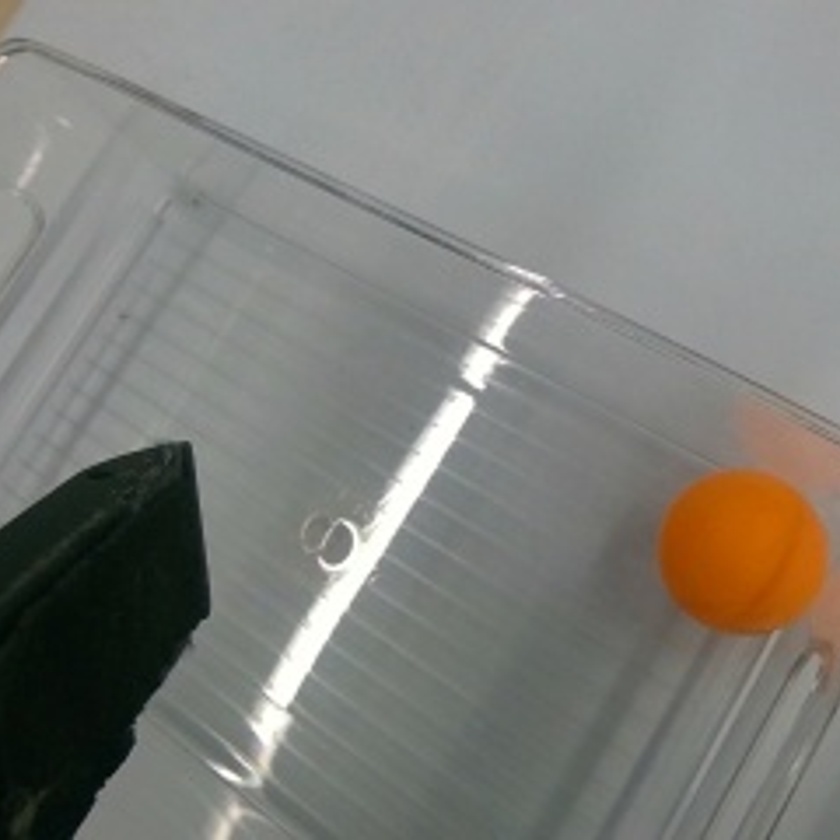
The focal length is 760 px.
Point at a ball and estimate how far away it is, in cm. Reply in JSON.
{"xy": [743, 547], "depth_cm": 17.6}
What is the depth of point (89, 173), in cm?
30.0
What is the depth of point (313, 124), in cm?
28.1
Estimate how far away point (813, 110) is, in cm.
24.1
